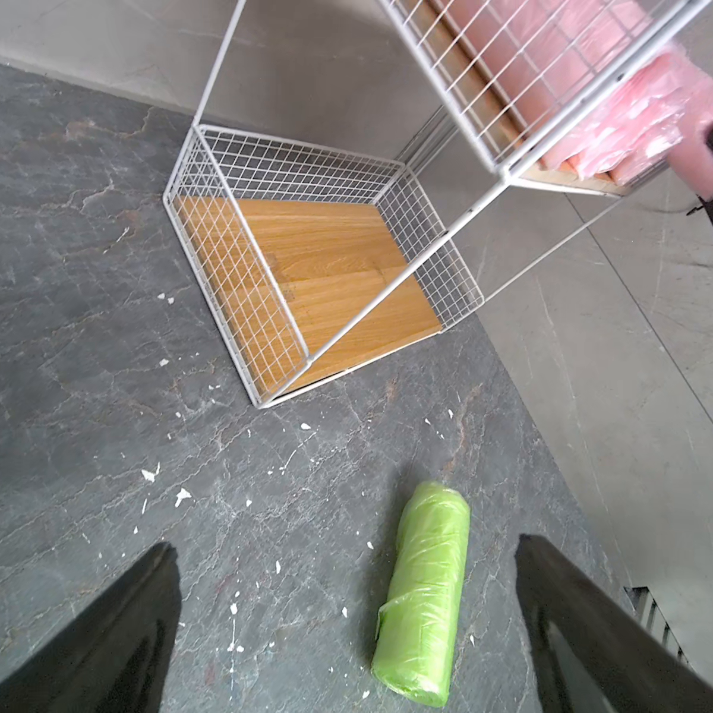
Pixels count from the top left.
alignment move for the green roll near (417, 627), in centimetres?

right 4.6 cm, then down 19.8 cm

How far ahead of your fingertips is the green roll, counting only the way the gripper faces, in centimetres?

9.8 cm

